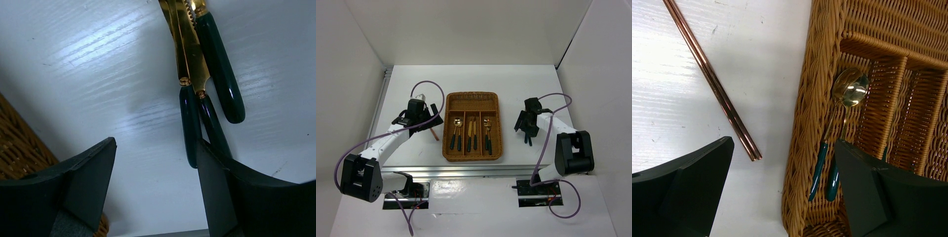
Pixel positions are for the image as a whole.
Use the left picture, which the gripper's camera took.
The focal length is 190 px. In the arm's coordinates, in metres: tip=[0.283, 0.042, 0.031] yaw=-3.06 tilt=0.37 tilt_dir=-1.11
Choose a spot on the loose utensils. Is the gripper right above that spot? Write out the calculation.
Loose utensils: at (217, 69)
Spot straight below the gripper: (159, 127)
Offset right in the picture ≈ 0.042 m
Offset up in the picture ≈ 0.055 m
Picture right, in the arm's axes = (cos(yaw), sin(yaw)) = (cos(-3.06), sin(-3.06)) = (-0.997, -0.082)
Picture up, in the arm's axes = (-sin(yaw), cos(yaw)) = (0.082, -0.997)
Move = offset right × picture right + offset up × picture up = 0.042 × (-0.997, -0.082) + 0.055 × (0.082, -0.997) = (-0.037, -0.058) m
New position = tip + move = (0.283, 0.042) + (-0.037, -0.058) = (0.246, -0.016) m
Length of the move = √((-0.037)² + (-0.058)²) = 0.069 m
Lined up (within 0.02 m)? 0.069 ≥ 0.02, so no
